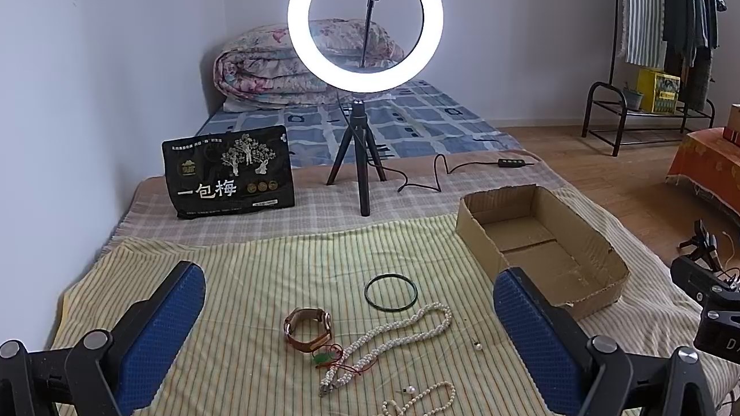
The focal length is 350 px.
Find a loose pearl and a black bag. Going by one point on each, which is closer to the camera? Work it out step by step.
Loose pearl: pixel (477, 344), depth ≈ 34.5 cm
Black bag: pixel (228, 172), depth ≈ 61.1 cm
Compare the depths: 34.5 < 61.1
Closer: loose pearl
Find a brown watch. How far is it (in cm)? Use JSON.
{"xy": [308, 325], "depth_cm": 39.5}
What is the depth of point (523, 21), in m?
1.752
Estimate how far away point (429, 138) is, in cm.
100.4
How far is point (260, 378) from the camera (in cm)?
32.2
